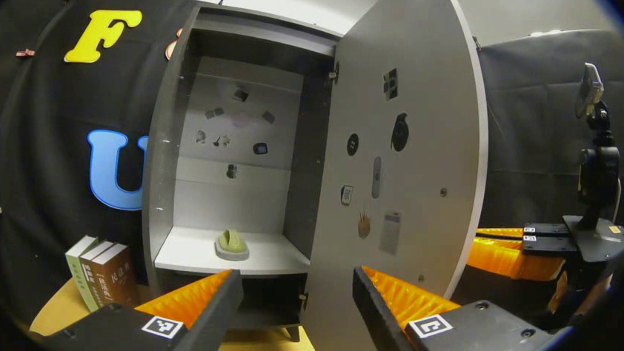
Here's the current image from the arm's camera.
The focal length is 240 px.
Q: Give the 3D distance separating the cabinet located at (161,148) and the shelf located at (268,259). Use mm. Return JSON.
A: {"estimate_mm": 384}
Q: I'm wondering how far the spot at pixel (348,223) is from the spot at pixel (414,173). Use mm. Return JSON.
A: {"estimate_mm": 172}
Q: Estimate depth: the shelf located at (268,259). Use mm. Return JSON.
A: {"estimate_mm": 546}
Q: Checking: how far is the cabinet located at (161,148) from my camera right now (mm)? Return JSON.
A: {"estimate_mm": 422}
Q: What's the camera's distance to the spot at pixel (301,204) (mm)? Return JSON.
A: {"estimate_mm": 666}
